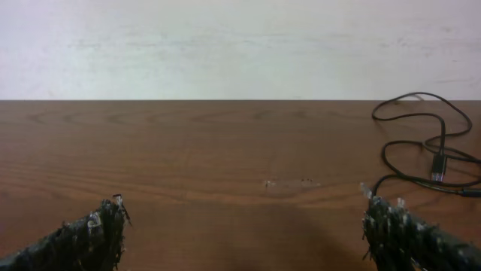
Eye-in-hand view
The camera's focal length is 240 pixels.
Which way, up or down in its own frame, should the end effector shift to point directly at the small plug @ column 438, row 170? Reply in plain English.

To aim directly at the small plug @ column 438, row 170, the end effector must shift, in its own frame, down.

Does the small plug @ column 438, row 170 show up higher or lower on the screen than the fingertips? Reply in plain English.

The small plug @ column 438, row 170 is higher in the picture.

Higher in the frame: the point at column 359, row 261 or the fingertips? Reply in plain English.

In the frame, the fingertips appear higher than the point at column 359, row 261.

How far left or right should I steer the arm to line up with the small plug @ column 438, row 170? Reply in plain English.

The left-right offset of the small plug @ column 438, row 170 with respect to the end effector is 30.2cm right.

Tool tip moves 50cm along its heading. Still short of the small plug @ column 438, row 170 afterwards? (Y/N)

N

